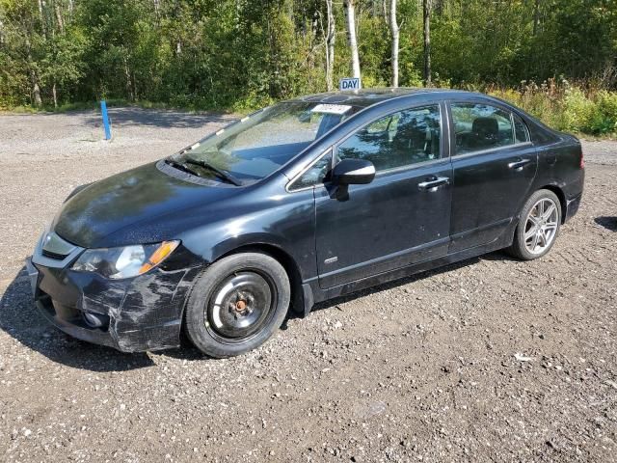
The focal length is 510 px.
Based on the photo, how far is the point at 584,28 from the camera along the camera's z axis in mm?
26562

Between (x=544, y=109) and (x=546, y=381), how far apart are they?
12.9 metres

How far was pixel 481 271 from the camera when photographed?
191 inches

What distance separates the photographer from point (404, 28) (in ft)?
111

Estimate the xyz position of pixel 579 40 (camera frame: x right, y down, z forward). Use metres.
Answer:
(14.45, -10.19, 27.11)

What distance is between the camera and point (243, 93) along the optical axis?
22156 mm

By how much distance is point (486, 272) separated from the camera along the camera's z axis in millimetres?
4820

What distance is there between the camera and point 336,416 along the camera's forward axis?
289 cm

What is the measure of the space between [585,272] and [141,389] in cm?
404

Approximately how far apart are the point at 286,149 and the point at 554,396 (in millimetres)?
2434

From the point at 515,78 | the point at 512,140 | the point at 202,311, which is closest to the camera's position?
the point at 202,311

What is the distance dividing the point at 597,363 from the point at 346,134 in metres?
2.31

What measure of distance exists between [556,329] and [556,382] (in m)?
0.73

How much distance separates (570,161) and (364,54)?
94.0 feet

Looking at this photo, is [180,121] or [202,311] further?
[180,121]

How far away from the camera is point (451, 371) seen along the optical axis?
130 inches

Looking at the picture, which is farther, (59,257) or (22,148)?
(22,148)

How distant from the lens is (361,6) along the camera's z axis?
26984 mm

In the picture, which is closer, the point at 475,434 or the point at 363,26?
the point at 475,434

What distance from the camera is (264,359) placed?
345cm

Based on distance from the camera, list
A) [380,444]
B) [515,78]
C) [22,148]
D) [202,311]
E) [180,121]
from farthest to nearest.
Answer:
[515,78], [180,121], [22,148], [202,311], [380,444]

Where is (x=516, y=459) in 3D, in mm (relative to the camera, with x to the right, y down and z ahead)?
(1047, 1149, 2564)

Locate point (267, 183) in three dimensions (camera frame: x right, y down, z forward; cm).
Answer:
(-28, -33, 349)
